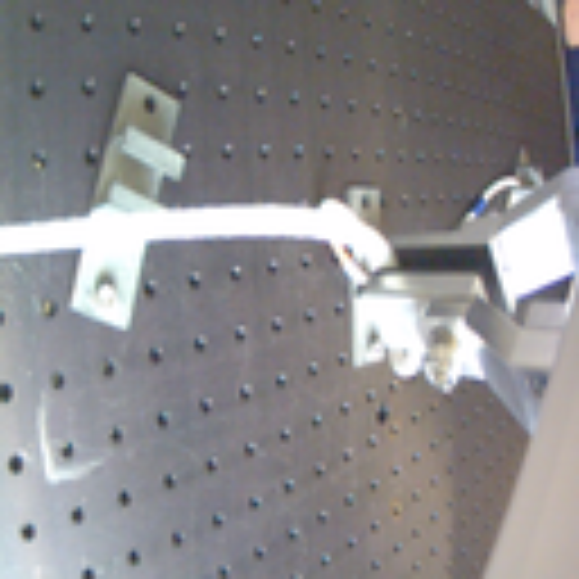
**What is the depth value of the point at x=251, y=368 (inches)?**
10.2 in

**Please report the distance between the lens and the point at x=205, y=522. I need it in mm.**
241 mm

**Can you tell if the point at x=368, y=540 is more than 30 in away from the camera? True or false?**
false

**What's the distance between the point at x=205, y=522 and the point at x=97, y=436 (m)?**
0.071 m

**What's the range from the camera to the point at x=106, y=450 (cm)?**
20.9 cm

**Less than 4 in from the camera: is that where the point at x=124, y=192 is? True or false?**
false

